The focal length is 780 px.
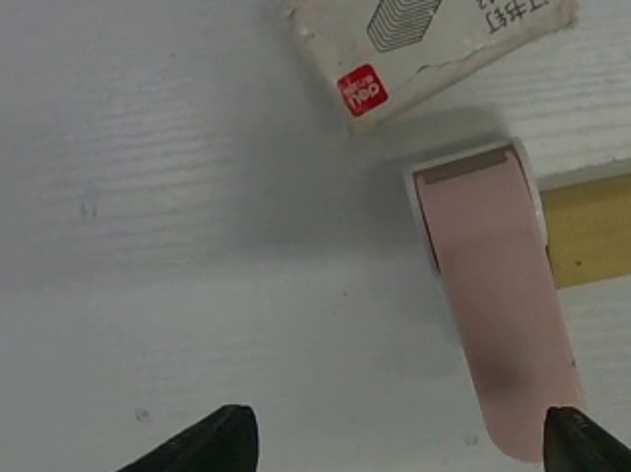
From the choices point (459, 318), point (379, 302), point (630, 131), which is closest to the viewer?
point (459, 318)

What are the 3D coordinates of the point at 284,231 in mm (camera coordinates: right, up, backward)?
(-7, 1, -193)

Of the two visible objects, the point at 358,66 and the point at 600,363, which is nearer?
the point at 358,66

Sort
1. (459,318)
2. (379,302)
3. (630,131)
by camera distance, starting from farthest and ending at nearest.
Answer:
1. (379,302)
2. (630,131)
3. (459,318)

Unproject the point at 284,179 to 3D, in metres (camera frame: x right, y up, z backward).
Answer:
(-0.007, 0.013, -0.187)

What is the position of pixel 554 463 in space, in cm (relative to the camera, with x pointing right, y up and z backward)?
(4.2, -3.9, -12.8)

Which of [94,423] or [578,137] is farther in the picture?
[94,423]

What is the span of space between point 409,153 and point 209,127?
0.149 feet

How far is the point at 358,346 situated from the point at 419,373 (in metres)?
0.019

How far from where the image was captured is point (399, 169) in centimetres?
18.5

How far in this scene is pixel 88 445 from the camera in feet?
0.728

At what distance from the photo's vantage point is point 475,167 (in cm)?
16.4

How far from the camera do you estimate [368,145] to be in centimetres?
18.3

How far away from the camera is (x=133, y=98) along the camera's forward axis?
18.1cm

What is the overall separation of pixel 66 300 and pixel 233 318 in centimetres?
4.1

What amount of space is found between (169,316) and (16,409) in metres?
0.053

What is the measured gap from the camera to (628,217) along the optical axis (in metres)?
0.174

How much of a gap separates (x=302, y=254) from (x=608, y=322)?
0.084 meters

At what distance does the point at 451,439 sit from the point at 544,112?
9.7 centimetres

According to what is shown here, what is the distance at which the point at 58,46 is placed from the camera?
177mm

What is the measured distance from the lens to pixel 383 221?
19.0 cm

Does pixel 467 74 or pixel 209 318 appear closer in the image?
pixel 467 74

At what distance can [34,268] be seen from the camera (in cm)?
19.9
